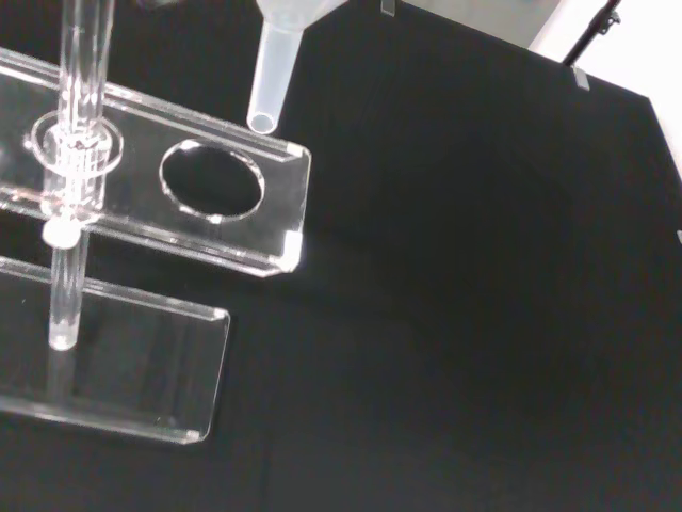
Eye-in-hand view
the depth at the surface at <172, 280>? Answer in inches. Number only. Answer: 18.6
is the surface at <336, 137> closer than 12 in to the camera Answer: No
At what distance from the camera does the surface at <609, 44> appear? Answer in inches. Number only. Answer: 41.8
Say the depth of the surface at <426, 170>. Answer in inches. Number only. Answer: 25.7
Can you see whether the surface at <517, 331> or the surface at <14, 73> is farther from the camera? Answer: surface at <517, 331>
Please report the distance between the lens and the surface at <422, 172>. Answer in inches. Number only. Answer: 25.5
How far is the surface at <426, 170> from the surface at <172, 280>? Answer in inches. Number only. Answer: 11.6
How far does the surface at <14, 73> sit from the surface at <517, 331>? Answer in inches. Number only. Answer: 17.3
